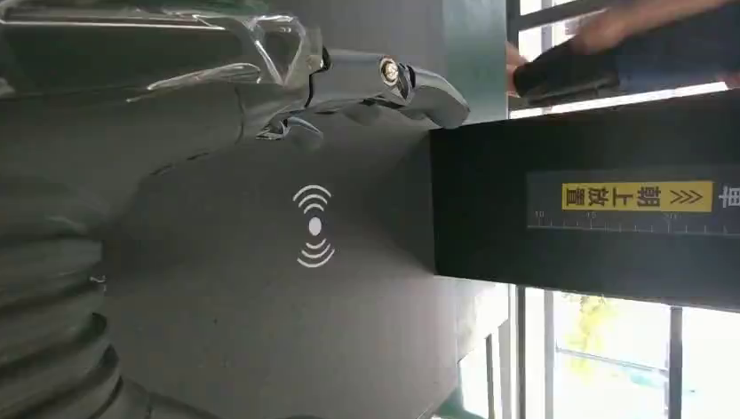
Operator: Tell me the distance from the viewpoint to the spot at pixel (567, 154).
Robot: 30.7 centimeters
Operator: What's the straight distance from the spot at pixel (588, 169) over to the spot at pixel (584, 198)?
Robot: 2.3 centimeters
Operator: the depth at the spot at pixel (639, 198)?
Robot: 27.8 centimeters
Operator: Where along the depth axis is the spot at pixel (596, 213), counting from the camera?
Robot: 29.8 centimeters
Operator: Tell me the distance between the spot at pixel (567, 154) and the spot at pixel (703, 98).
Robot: 9.0 centimeters
